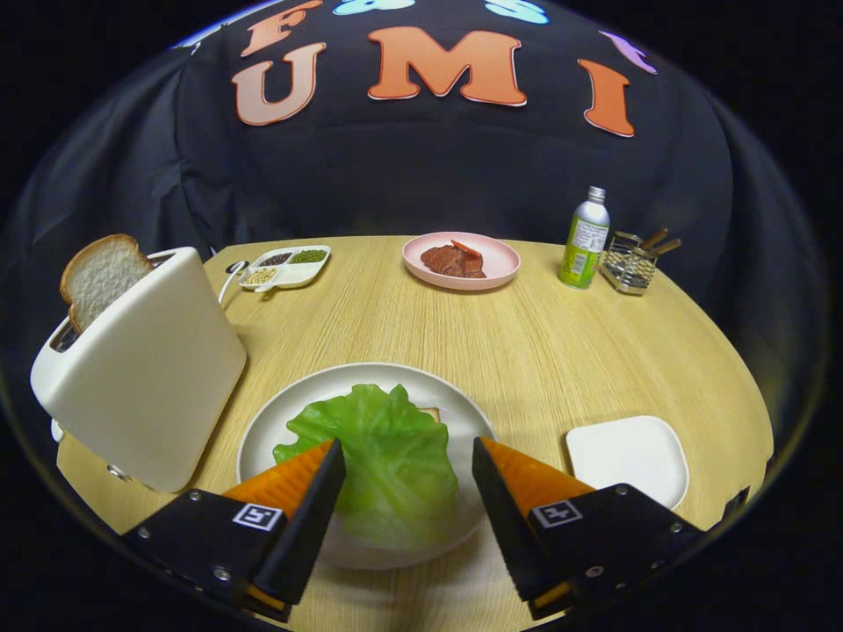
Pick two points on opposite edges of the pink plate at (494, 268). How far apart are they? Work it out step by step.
Physical size ≈ 20.9 cm
Opposite edges: (402, 251), (517, 270)
Apparent size = √((517 − 402)² + (270 − 251)²) = 117 px
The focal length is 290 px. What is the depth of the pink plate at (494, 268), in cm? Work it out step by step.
Depth = focal length × physical size ÷ apparent size = 290 × 20.9 ÷ 117 = 51.8 cm
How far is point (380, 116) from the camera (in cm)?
49.9
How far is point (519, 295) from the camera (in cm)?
42.7
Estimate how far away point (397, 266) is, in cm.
50.9
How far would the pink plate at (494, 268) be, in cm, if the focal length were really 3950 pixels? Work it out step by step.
Depth = focal length × physical size ÷ apparent size = 3950 × 20.9 ÷ 117 = 705.6 cm
